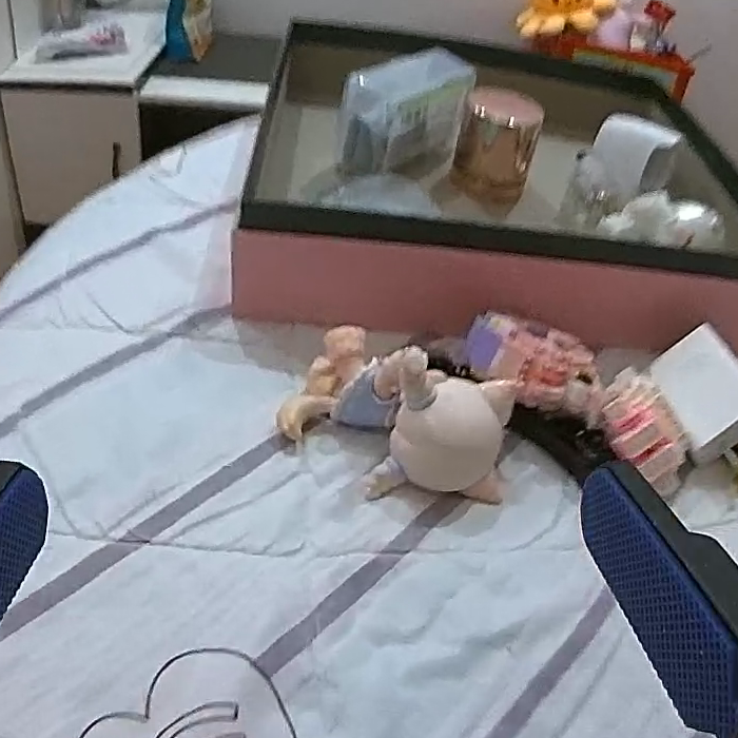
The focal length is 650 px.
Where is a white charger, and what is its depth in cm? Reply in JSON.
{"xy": [710, 393], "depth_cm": 23.0}
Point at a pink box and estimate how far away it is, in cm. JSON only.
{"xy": [493, 293], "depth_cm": 26.7}
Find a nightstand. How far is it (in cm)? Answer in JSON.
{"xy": [82, 82], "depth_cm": 111.6}
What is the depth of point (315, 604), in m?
0.182
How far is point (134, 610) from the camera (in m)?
0.174
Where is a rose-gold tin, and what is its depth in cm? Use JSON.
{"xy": [496, 146], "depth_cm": 34.5}
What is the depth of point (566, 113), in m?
0.442
